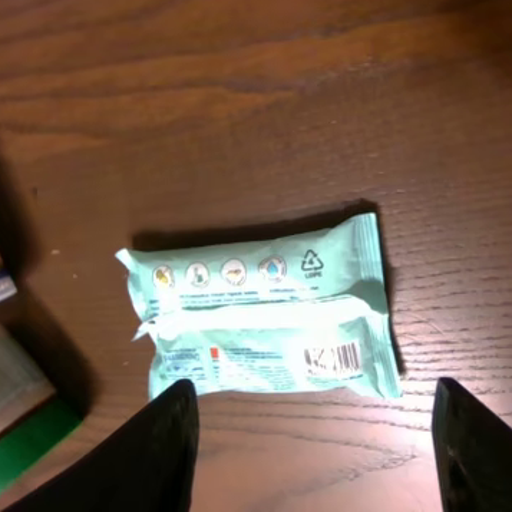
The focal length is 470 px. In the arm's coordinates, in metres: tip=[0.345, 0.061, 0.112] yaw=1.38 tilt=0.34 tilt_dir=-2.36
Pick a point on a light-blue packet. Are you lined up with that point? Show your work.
Light-blue packet: pixel (261, 311)
Spot straight below the gripper: (385, 271)
Error right in the picture ≈ -0.054 m
Error up in the picture ≈ -0.021 m
Picture right, in the arm's axes = (cos(yaw), sin(yaw)) = (cos(1.38), sin(1.38)) = (0.190, 0.982)
Picture up, in the arm's axes = (-sin(yaw), cos(yaw)) = (-0.982, 0.190)
Move = error right · picture right + error up · picture up = -0.054 · (0.190, 0.982) + (-0.021) · (-0.982, 0.190) = (0.010, -0.057) m
Goal = tip + move = (0.345, 0.061) + (0.010, -0.057) = (0.355, 0.004) m
Length of the move = √(0.010² + (-0.057)²) = 0.058 m
Lined up (within 0.02 m)? 0.058 ≥ 0.02, so no
